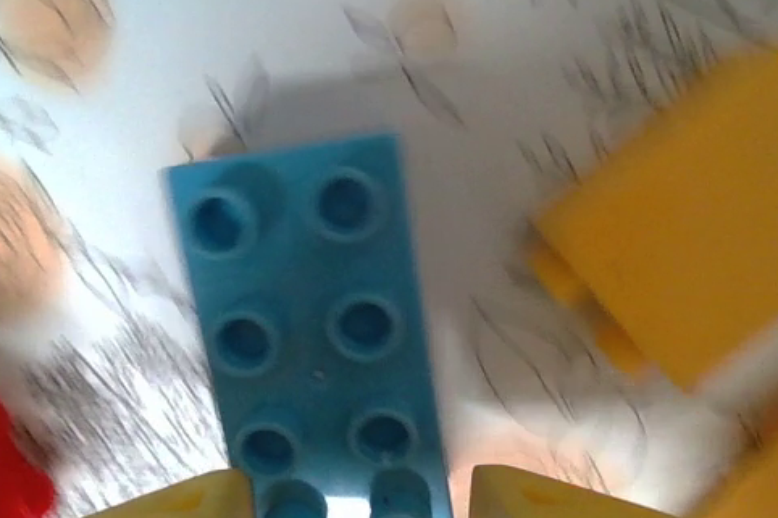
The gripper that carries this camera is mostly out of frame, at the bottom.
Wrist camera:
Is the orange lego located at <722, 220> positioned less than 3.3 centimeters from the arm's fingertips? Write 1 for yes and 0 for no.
0
